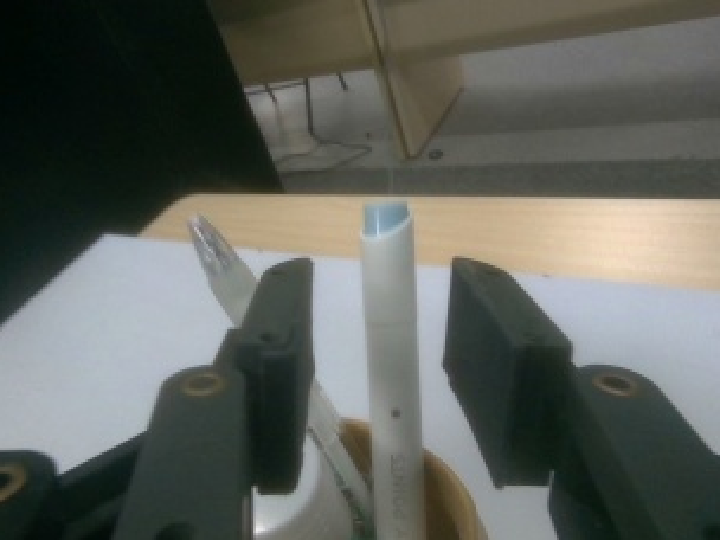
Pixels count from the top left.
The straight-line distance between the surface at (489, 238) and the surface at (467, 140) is 154.5 cm.
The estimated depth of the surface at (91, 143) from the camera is 117.2 cm.
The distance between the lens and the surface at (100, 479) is 6.0 cm.
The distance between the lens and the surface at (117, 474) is 6.1 cm.
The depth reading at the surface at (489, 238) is 34.4 cm.
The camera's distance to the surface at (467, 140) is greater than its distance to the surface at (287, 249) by 140.0 cm.
